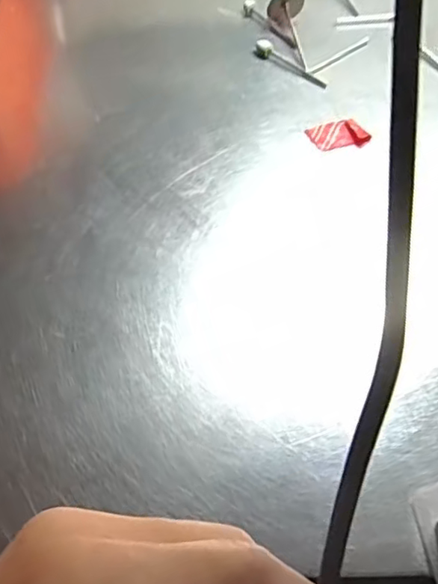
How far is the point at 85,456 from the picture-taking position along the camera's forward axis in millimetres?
214

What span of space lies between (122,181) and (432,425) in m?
0.18

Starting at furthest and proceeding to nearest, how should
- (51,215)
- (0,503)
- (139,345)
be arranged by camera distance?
(51,215) → (139,345) → (0,503)

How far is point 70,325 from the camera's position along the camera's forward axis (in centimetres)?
24.6

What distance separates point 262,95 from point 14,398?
0.679 feet

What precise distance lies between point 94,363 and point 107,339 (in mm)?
12

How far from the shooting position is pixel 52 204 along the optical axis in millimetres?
284

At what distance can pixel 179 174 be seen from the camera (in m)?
0.30

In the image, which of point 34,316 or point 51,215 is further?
point 51,215

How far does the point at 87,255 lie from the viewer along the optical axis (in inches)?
10.52

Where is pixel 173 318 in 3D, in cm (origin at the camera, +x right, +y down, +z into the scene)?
(-2.0, 1.2, 25.0)

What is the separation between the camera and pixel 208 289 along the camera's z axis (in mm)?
258

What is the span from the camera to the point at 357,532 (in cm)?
20.6

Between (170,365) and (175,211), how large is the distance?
0.08m

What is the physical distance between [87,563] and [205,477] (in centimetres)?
11.1

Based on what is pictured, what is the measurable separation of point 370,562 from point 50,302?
0.16 meters

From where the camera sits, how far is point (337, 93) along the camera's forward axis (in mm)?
336

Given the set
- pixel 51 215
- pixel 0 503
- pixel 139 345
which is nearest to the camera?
pixel 0 503

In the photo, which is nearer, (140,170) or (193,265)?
(193,265)

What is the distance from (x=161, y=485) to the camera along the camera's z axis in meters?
0.21

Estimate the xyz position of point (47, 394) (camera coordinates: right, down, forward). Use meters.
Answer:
(-0.068, 0.041, 0.227)

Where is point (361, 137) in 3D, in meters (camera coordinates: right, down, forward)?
(0.070, -0.074, 0.315)
